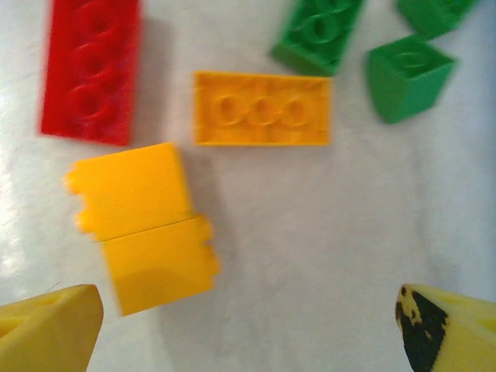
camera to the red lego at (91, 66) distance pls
0.118 m
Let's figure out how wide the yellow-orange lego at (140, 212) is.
0.038 m
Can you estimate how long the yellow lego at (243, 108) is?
0.064 m
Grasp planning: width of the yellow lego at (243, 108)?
0.031 m
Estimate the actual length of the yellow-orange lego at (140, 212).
0.062 m
